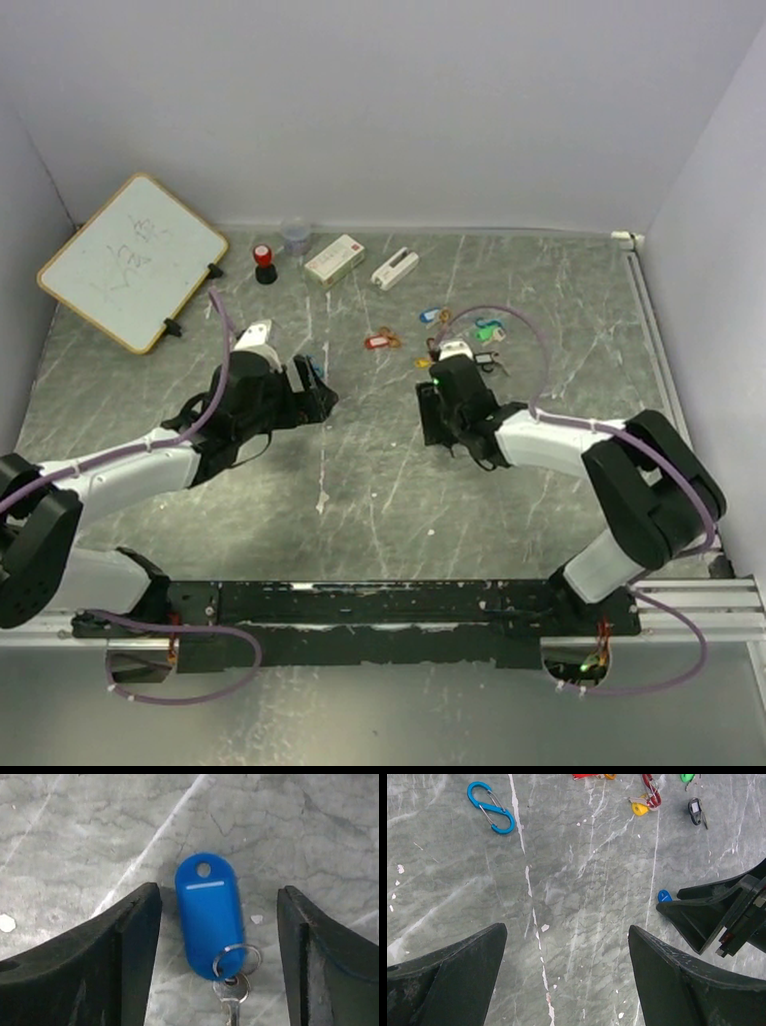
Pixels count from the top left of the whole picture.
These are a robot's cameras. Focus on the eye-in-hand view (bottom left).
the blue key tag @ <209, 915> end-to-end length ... 49 mm
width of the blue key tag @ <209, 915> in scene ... 23 mm
